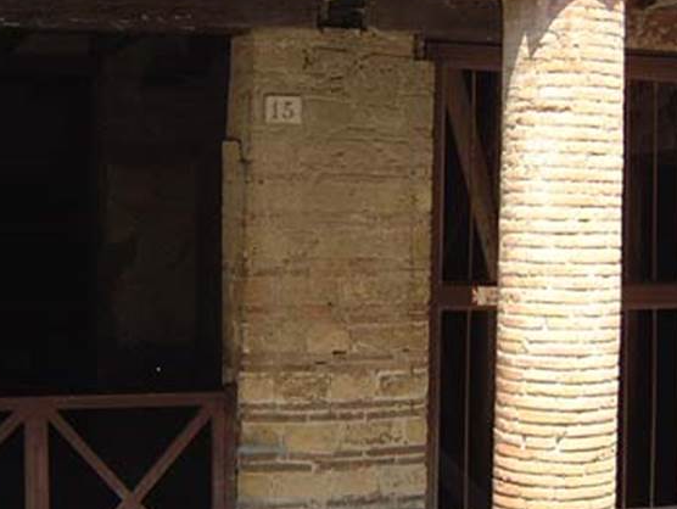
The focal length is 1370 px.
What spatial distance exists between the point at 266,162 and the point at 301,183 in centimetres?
22

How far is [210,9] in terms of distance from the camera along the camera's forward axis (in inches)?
266

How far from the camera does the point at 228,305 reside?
7.28 m

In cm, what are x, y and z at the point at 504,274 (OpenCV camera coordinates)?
(67, 8, 549)

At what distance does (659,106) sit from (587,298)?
3252 millimetres

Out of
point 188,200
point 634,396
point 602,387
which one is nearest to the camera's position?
point 602,387

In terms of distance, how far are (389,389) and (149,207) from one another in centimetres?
367

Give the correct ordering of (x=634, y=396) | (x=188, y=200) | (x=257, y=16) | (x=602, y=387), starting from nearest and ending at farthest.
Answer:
(x=602, y=387) → (x=257, y=16) → (x=634, y=396) → (x=188, y=200)

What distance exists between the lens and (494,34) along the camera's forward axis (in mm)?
7203

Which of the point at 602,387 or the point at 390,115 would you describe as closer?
the point at 602,387

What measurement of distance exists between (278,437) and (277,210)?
1.18 m

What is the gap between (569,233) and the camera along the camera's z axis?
212 inches

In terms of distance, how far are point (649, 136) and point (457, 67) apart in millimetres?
1553

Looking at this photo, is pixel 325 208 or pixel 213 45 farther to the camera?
pixel 213 45

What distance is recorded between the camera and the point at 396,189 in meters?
7.28

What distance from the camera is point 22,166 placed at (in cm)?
1300

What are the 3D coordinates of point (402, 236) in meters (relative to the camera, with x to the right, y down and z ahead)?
(0.34, -0.09, 7.30)

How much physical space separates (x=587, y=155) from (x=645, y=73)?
9.01 feet

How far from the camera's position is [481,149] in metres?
7.70

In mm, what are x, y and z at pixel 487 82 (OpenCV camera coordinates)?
(863, -998, 7880)

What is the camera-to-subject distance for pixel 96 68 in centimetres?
1106

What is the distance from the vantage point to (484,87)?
7.88 meters

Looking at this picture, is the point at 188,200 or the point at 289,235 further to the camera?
the point at 188,200
